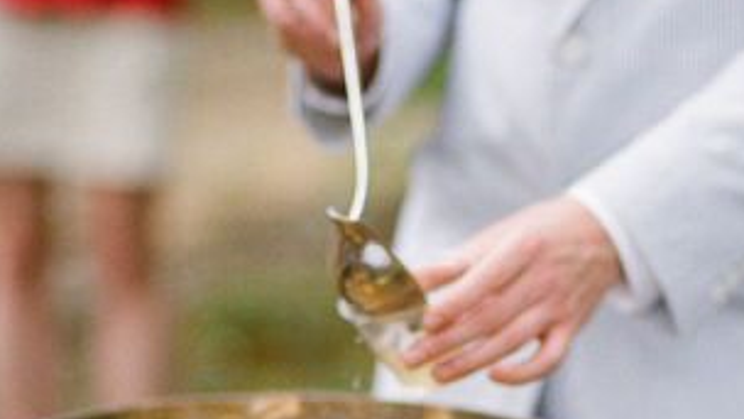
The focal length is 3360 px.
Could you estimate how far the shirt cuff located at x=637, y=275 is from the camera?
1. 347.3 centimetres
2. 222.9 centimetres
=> 2.
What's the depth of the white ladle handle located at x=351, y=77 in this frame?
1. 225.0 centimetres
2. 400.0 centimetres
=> 1.
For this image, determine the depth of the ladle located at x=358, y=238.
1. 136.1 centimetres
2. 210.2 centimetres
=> 2.
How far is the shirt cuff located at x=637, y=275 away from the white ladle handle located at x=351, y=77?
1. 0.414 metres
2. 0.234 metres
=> 2.
